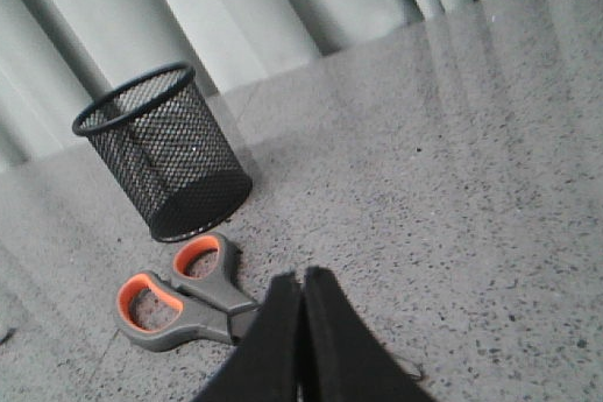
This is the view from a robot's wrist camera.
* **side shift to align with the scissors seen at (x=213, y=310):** 4 cm to the left
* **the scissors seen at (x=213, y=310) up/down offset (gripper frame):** 10 cm down
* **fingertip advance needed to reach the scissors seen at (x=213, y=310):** 15 cm
